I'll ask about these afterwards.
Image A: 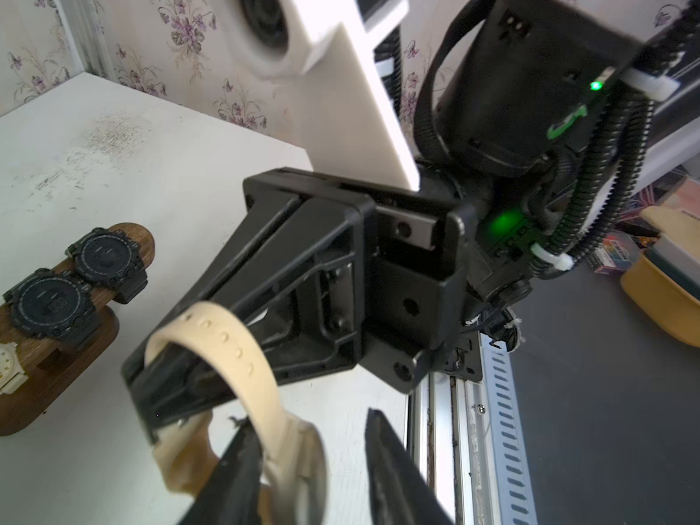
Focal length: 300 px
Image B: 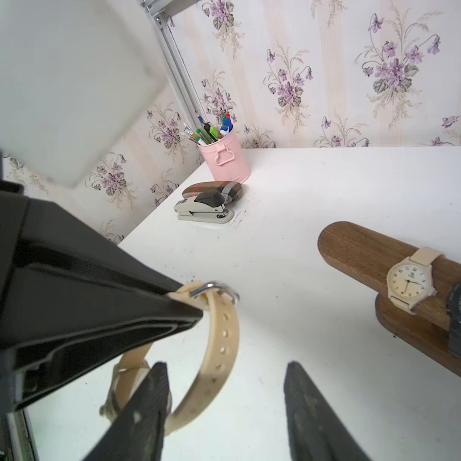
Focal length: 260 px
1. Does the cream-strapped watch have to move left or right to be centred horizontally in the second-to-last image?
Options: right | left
right
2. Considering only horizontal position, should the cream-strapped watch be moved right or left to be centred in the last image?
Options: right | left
left
